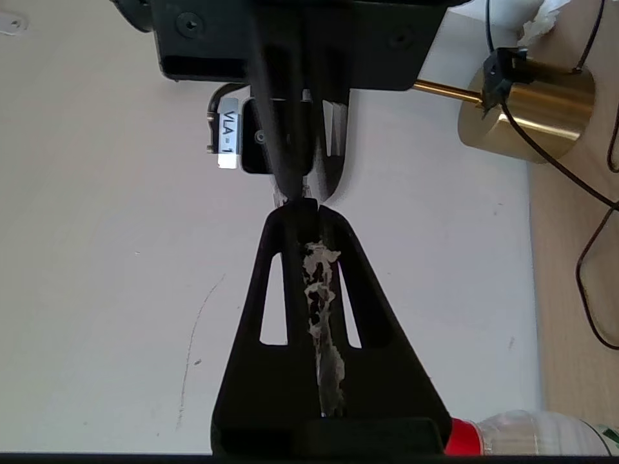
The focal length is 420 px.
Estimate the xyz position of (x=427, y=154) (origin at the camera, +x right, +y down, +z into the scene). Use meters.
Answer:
(0.152, -0.103, 0.573)

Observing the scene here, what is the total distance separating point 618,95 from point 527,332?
0.28 meters

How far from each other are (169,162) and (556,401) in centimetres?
50.5

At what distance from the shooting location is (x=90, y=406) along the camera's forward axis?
38.5 centimetres

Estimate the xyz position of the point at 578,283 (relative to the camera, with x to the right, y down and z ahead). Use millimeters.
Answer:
(285, 55, 477)

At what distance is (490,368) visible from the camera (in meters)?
0.49

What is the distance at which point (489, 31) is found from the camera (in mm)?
669

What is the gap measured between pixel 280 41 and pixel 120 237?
1.220ft

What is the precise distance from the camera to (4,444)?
0.36 metres

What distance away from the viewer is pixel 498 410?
476 mm

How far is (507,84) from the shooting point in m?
0.50

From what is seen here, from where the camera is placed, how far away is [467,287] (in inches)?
20.45

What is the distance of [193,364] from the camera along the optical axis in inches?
16.51

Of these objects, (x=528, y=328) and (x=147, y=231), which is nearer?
(x=147, y=231)

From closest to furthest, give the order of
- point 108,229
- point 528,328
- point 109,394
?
point 109,394 → point 108,229 → point 528,328

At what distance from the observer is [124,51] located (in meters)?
0.52

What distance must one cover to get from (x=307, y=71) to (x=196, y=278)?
0.35 meters

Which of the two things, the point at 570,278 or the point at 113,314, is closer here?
the point at 113,314

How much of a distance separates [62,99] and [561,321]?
2.072 ft

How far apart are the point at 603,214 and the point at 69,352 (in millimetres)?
569

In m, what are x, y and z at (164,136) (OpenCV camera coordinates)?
(-0.177, -0.117, 0.495)

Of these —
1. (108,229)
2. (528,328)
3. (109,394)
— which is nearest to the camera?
(109,394)

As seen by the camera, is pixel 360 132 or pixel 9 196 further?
pixel 360 132
